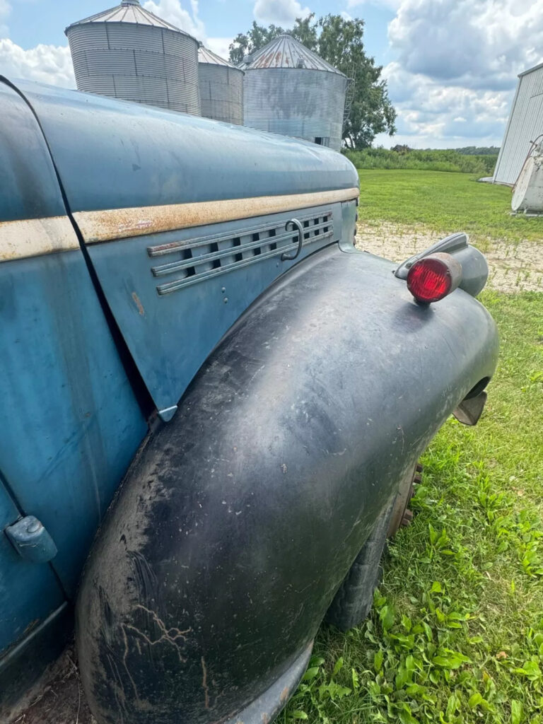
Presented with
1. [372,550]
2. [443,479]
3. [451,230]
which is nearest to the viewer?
[372,550]

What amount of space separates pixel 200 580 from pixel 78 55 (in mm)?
4181

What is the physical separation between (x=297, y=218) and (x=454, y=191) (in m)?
18.9

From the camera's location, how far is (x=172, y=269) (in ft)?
3.62

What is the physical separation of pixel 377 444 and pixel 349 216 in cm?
161

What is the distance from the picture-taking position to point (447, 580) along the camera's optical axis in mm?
2000

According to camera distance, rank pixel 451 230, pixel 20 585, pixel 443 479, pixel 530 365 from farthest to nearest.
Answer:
pixel 451 230 > pixel 530 365 > pixel 443 479 > pixel 20 585

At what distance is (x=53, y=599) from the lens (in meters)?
1.04

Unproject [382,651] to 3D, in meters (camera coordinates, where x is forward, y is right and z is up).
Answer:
(1.69, 0.43, -1.12)

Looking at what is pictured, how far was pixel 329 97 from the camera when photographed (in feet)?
36.2

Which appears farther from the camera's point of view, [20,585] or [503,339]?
[503,339]

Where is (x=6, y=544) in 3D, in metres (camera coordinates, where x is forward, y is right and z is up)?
(0.88, -0.53, -0.36)

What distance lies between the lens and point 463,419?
7.63 feet

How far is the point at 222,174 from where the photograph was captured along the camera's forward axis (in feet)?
4.09

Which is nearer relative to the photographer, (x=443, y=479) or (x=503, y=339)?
(x=443, y=479)

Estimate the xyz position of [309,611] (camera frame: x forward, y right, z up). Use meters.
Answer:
(1.09, 0.09, -0.62)

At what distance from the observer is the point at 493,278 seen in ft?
20.4

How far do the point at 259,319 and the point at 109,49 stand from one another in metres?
3.30

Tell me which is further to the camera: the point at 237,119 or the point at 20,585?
the point at 237,119

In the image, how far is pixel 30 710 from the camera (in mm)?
1087

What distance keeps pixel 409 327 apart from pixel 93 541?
1.09 m

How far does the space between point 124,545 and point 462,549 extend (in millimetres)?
1764

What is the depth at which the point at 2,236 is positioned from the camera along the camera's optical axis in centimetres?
74
